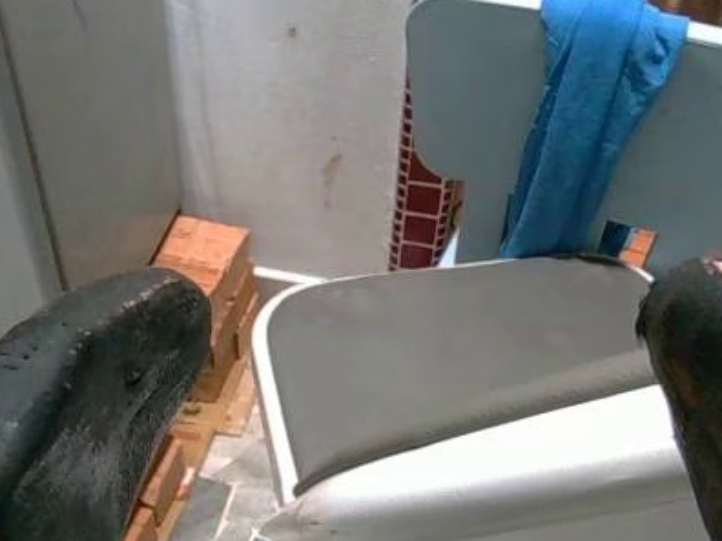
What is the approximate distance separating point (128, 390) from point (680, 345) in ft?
0.219

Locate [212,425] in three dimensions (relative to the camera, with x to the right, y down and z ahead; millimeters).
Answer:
(-206, 215, 1012)

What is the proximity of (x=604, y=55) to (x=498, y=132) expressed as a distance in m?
0.129

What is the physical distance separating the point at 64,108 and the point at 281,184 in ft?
1.395

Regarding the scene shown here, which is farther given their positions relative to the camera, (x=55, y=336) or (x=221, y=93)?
(x=221, y=93)

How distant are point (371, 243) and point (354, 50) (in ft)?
0.979

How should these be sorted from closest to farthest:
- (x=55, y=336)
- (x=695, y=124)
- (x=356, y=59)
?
(x=55, y=336) → (x=695, y=124) → (x=356, y=59)

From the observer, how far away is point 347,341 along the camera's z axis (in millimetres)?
594

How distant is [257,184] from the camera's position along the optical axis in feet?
3.533

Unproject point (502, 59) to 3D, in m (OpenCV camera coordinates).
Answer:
(0.119, -0.178, 0.611)

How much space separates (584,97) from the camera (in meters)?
0.572

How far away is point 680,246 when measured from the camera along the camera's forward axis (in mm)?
666

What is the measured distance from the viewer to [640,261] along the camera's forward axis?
70.6 cm

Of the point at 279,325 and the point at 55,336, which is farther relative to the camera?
the point at 279,325

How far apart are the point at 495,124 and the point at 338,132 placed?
0.379 meters

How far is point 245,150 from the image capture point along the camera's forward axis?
1.047 meters

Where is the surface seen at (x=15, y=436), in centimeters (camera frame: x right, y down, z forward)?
(-2.9, 1.4, 6.1)

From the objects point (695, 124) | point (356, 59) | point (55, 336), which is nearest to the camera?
point (55, 336)

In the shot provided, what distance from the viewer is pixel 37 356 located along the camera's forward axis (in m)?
0.069

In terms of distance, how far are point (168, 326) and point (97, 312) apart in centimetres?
1.5

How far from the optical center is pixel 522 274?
665 millimetres

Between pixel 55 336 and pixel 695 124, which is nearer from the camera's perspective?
pixel 55 336

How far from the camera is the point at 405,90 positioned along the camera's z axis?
0.922 metres
